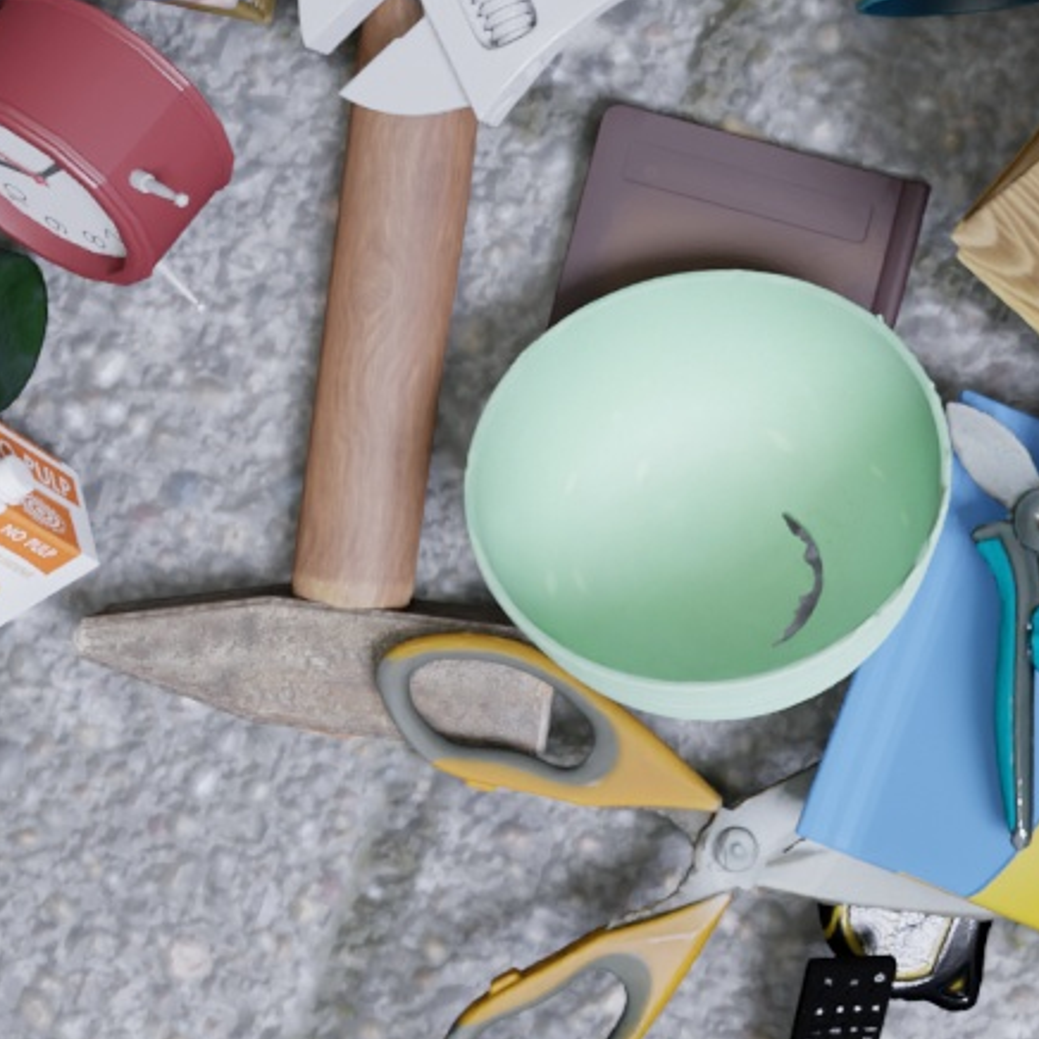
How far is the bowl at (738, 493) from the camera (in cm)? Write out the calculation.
Edges: (464, 493), (950, 493)
True span ≈ 15.3 cm
Span in the image = 950 - 464 = 486 px
Focal length ≈ 2190 px
Distance from the camera = focal length × true span / span in the image = 2190 × 15.3 / 486 = 68.9 cm
